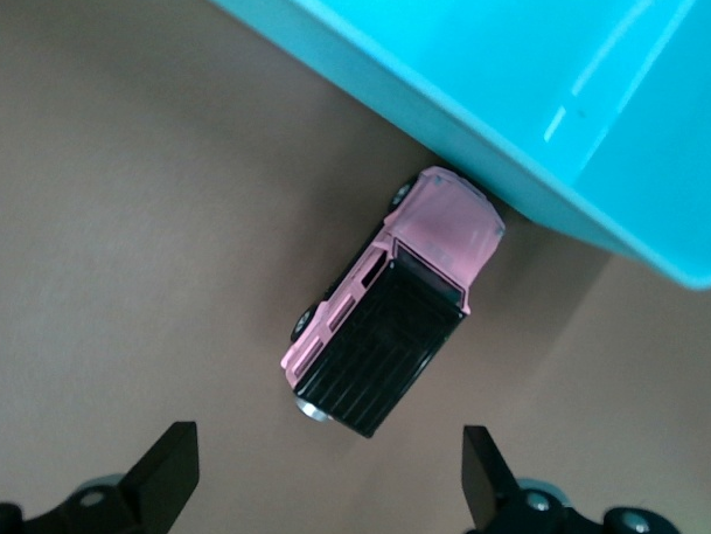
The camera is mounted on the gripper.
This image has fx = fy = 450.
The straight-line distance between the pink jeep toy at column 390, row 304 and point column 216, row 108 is 0.12 m.
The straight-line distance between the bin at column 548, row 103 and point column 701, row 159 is 0.08 m.
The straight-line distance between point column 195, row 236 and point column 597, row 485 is 0.27 m.
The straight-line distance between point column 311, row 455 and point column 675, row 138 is 0.23 m.
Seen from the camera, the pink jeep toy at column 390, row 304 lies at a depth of 0.19 m.
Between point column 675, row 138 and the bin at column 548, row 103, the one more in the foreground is point column 675, row 138.
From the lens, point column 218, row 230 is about 0.21 m away.
